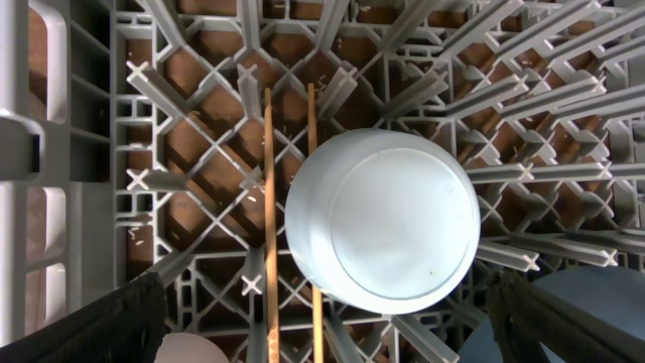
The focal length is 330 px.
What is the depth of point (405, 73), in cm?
26.5
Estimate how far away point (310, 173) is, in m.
0.19
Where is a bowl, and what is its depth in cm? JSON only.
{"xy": [383, 218], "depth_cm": 17.3}
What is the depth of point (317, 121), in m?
0.25
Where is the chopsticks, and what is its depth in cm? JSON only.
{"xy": [268, 202], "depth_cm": 23.3}
